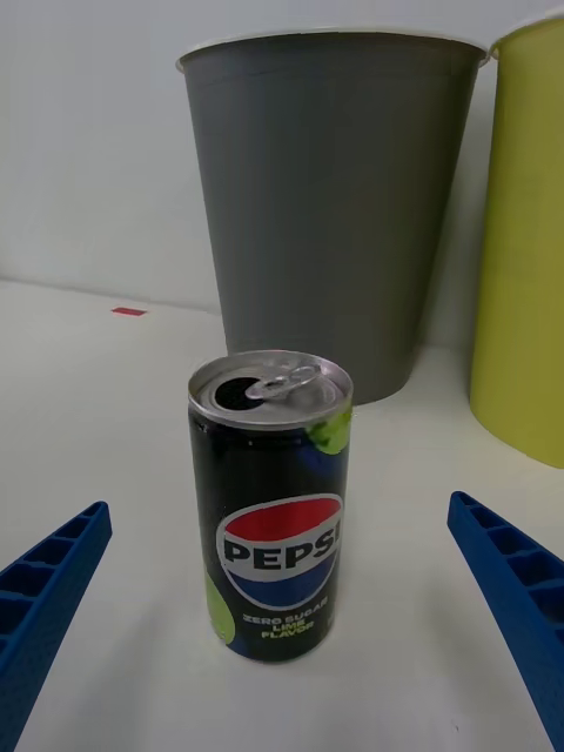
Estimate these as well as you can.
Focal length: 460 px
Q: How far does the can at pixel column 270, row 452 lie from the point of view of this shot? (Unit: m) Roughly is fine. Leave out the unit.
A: 0.13
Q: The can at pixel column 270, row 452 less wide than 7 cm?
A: yes
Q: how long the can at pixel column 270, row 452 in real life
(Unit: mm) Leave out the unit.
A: 111
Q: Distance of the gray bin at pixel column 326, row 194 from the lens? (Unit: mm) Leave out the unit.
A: 272
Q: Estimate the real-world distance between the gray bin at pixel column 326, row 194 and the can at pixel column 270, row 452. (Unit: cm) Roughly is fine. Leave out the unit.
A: 20
